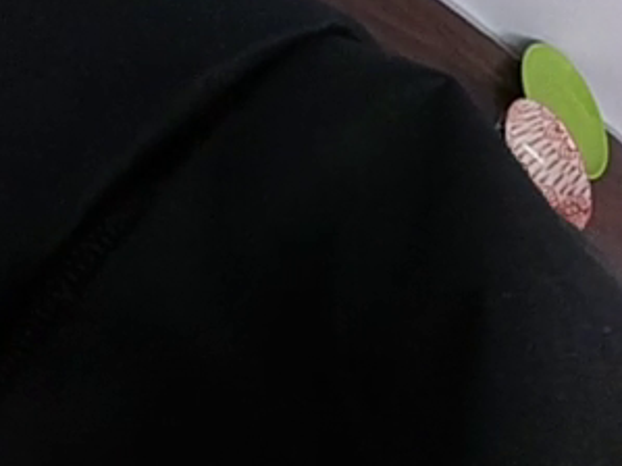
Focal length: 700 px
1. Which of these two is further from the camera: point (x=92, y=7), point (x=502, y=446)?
point (x=92, y=7)
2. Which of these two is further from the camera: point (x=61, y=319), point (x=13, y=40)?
point (x=13, y=40)
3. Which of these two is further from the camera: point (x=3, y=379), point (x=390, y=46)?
point (x=390, y=46)
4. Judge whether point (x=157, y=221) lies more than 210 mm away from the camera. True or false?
false
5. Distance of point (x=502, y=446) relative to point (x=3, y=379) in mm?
98
